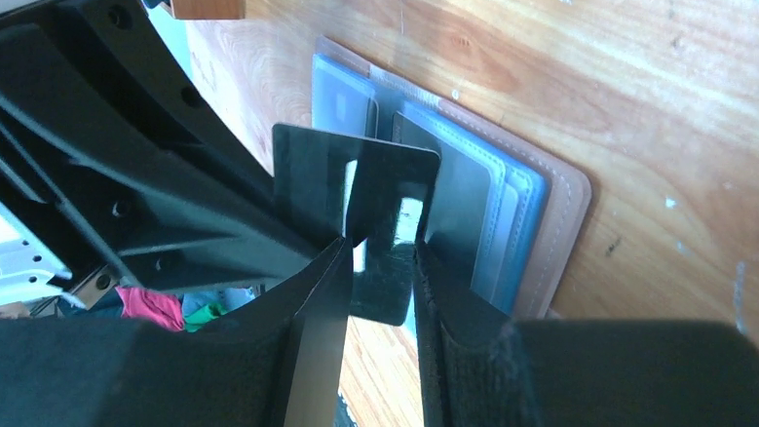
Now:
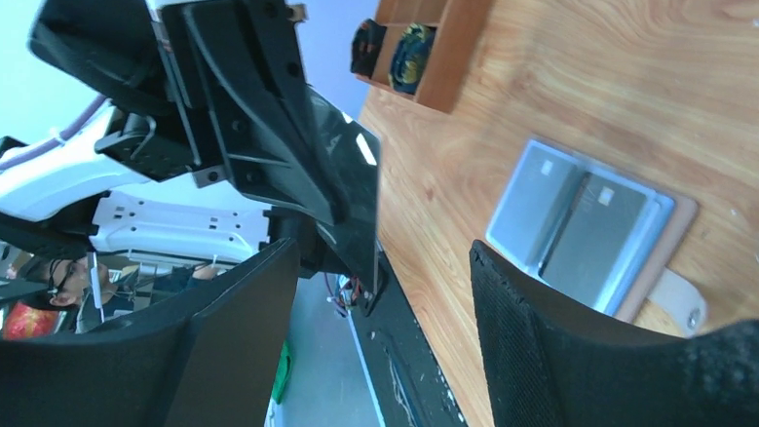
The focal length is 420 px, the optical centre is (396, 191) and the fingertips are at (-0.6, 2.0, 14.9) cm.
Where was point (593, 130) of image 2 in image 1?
[390, 14]
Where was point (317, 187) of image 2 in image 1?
out of view
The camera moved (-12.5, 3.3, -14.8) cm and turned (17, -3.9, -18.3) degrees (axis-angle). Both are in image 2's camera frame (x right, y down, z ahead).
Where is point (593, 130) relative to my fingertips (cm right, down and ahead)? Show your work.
Same point in image 1: (390, 14)
Lens distortion: small
Without the rotation = (390, 14) rotated by (-17, 3.9, 18.3) degrees = (451, 156)
Disparity in x = 451 - 593 = -142 px
Pixels from centre = 451 - 396 = 55 px
Depth = (focal length * move right - pixels from centre * move ahead) / disparity = (420 * (-12.5) - 55 * (-14.8)) / (-142) = (-5250 - (-814)) / (-142) = -4436 / (-142) = 31.2 cm
Right of the camera = (x - centre x) * depth / focal length = (593 - 396) * 31.2 / 420 = 14.6 cm
Down from the camera = (y - centre y) * depth / focal length = (130 - 191) * 31.2 / 420 = -4.5 cm
From the fingertips = (right, down, depth) - fingertips = (14.6, -4.5, 31.2) - (-0.6, 2.0, 14.9) = (15.2, -6.5, 16.3) cm
Between the fingers? no
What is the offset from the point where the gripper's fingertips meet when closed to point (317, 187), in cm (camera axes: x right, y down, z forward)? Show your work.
Same point in image 1: out of view, so can't triangulate
Depth by eye: about 19.1 cm
Right of the camera = (x - centre x) * depth / focal length = (317 - 396) * 19.1 / 420 = -3.6 cm
Down from the camera = (y - centre y) * depth / focal length = (187 - 191) * 19.1 / 420 = -0.2 cm
From the fingertips = (right, down, depth) - fingertips = (-3.6, -0.2, 19.1) - (-0.6, 2.0, 14.9) = (-3.0, -2.2, 4.2) cm
Between the fingers? no
